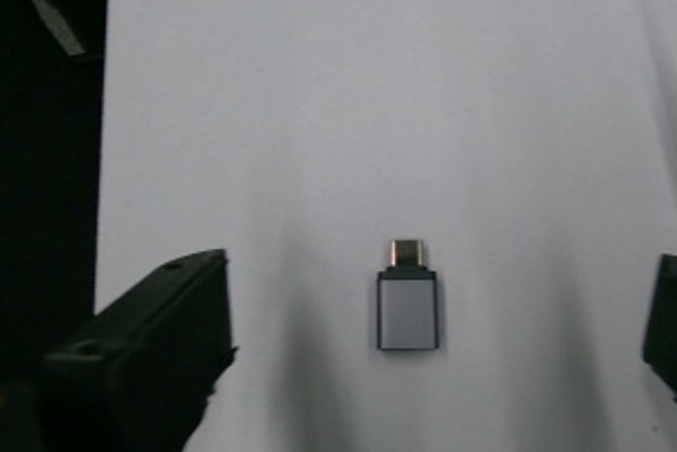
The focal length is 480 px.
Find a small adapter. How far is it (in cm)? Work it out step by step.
Pixel: (409, 296)
Endpoints: (407, 241), (407, 349)
Apparent span = 349 − 241 = 108 px
Actual span ≈ 2.6 cm
Depth = focal length × actual span ÷ apparent span = 480 × 2.6 ÷ 108 = 11.6 cm
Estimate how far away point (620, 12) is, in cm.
13.9
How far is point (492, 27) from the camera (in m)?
0.139
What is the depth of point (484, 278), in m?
0.121
